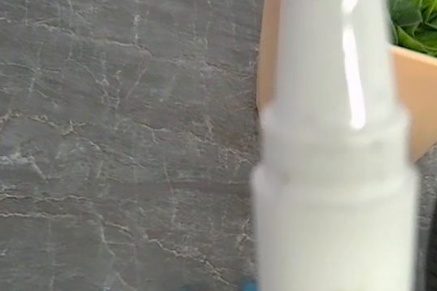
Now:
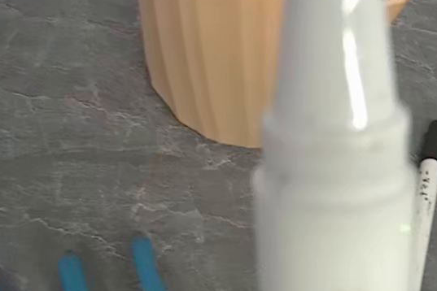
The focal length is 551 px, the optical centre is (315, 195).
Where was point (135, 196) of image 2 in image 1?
[240, 226]
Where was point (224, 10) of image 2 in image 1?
hidden
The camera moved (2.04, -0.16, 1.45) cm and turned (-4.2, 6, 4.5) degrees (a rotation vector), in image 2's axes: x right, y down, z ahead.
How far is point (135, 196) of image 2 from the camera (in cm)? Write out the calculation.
In image 1: (240, 226)
Lens distortion: small
With the camera's turn undone = (240, 226) rotated by (4.2, -6, -4.5) degrees = (182, 194)
Parallax in x = 182 − 135 = 47 px
Pixels from centre = 182 − 315 = -133 px
Depth = (focal length × move right − pixels from centre × move ahead) / parallax = (551 × 2.04 − (-133) × 1.45) / 47 = (1124.04 − (-192.85)) / 47 = 1316.89 / 47 = 28.0 cm
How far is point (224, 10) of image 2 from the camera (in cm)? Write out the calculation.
In image 1: hidden, so can't triangulate
Depth ≈ 21.9 cm
